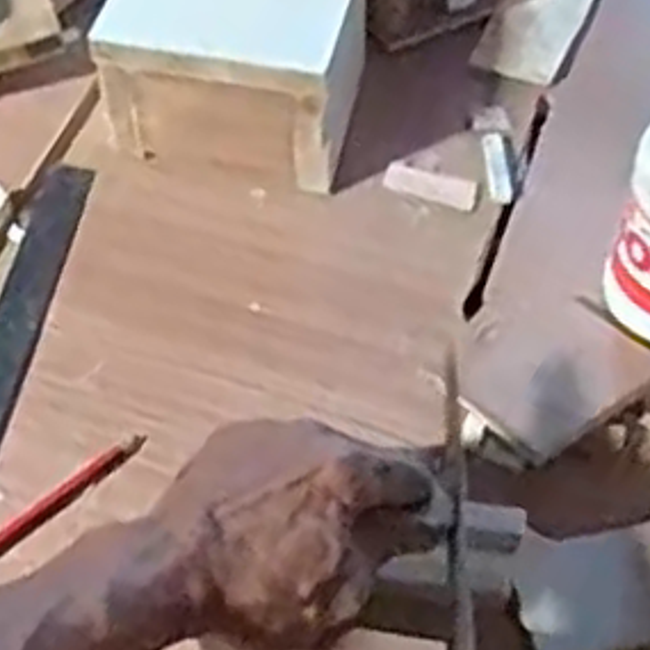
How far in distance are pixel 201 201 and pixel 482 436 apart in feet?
0.697

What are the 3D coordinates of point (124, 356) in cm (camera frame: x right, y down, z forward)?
(-10.3, 1.6, 68.8)

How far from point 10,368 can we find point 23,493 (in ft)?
0.247

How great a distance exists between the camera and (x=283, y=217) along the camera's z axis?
750 mm

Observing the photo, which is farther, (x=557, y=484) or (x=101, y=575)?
(x=557, y=484)

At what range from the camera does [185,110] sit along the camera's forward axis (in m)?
0.750

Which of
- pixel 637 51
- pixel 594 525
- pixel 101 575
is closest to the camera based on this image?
pixel 101 575

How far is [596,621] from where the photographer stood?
581mm

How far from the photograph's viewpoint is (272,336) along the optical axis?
70.5cm

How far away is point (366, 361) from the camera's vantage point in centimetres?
69.8

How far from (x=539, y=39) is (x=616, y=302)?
20.0 centimetres

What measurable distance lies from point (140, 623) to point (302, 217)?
1.138ft

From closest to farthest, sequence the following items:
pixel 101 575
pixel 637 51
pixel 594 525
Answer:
pixel 101 575, pixel 594 525, pixel 637 51

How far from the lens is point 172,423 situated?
2.190 ft

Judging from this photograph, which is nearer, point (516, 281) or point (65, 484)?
point (65, 484)

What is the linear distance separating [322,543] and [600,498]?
193mm

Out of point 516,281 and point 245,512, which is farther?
point 516,281

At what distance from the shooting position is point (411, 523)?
539 mm

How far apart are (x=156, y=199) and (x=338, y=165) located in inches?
4.22

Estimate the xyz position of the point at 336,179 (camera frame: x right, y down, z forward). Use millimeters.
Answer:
(6, -83, 764)

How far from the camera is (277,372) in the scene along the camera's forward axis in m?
0.691

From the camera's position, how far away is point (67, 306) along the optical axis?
2.316 ft

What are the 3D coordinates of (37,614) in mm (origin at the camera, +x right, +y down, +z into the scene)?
(-91, 92, 425)
